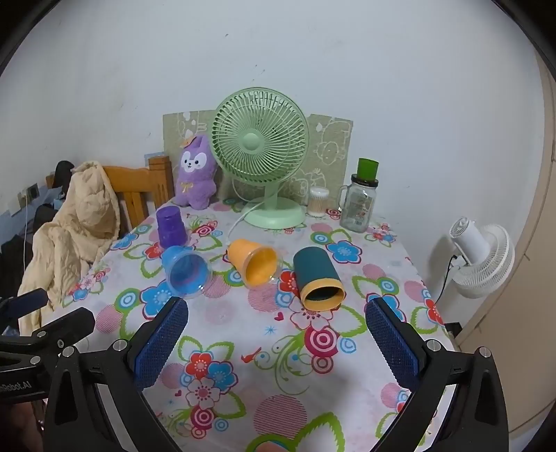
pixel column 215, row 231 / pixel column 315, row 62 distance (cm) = 54.1
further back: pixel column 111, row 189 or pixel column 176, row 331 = pixel column 111, row 189
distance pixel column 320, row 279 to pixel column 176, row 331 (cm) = 23.4
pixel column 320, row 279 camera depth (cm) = 29.7
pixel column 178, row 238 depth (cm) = 41.8
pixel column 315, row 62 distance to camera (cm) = 44.3
